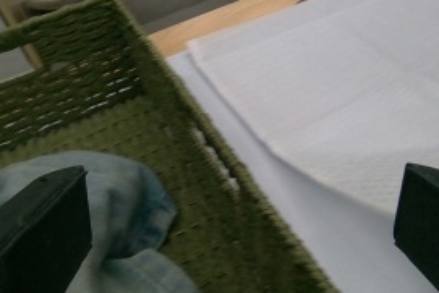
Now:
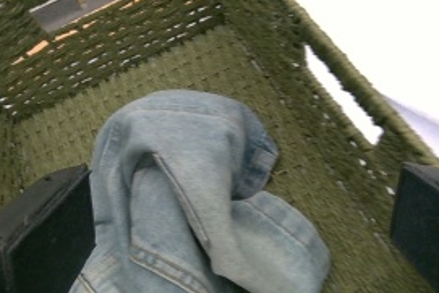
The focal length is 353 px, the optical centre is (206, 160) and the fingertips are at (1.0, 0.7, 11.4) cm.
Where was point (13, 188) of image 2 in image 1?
out of view
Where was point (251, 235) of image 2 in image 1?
out of view
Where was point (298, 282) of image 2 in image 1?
out of view
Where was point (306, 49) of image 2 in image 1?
[185, 111]
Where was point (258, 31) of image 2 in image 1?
[160, 99]
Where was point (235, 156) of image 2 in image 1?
[121, 213]
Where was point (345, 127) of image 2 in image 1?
[221, 183]
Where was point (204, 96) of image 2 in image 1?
[104, 156]
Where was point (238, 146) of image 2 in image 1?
[125, 203]
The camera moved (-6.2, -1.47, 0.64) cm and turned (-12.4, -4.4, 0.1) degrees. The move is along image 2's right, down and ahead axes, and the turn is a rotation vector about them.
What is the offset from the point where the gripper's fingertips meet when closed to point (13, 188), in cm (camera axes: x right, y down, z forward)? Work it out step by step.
Same point in image 1: out of view, so can't triangulate
Depth ≈ 31.2 cm
Right of the camera = (x - centre x) * depth / focal length = (13 - 206) * 31.2 / 353 = -17.1 cm
Down from the camera = (y - centre y) * depth / focal length = (188 - 160) * 31.2 / 353 = 2.5 cm
From the fingertips = (right, down, depth) - fingertips = (-17.1, 2.5, 31.2) - (1.0, 0.7, 11.4) = (-18.1, 1.8, 19.8) cm
Between the fingers? no
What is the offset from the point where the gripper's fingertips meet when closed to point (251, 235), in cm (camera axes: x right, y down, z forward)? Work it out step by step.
Same point in image 1: out of view, so can't triangulate
Depth ≈ 23.7 cm
Right of the camera = (x - centre x) * depth / focal length = (251 - 206) * 23.7 / 353 = 3.0 cm
Down from the camera = (y - centre y) * depth / focal length = (235 - 160) * 23.7 / 353 = 5.0 cm
From the fingertips = (right, down, depth) - fingertips = (3.0, 5.0, 23.7) - (1.0, 0.7, 11.4) = (2.0, 4.3, 12.3) cm
Between the fingers? no
